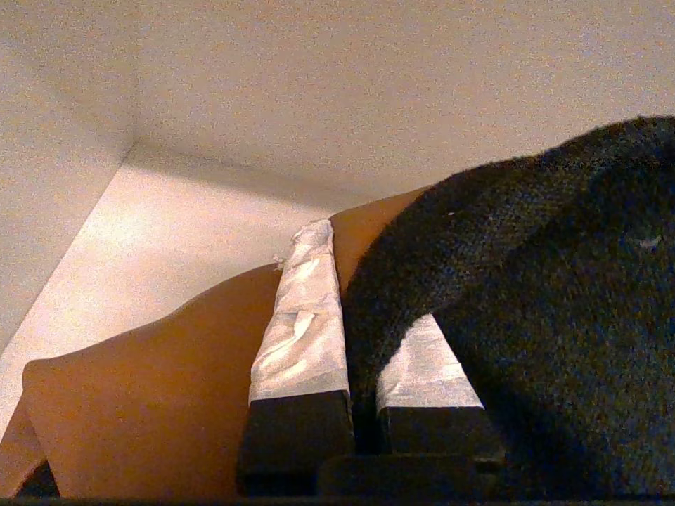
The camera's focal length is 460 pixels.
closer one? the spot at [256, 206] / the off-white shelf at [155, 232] The off-white shelf at [155, 232].
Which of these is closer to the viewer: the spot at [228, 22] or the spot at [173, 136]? The spot at [228, 22].
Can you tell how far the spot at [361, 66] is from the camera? 0.480 m.
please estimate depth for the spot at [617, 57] 0.498 m.
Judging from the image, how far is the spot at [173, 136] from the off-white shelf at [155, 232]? 0.138 m.
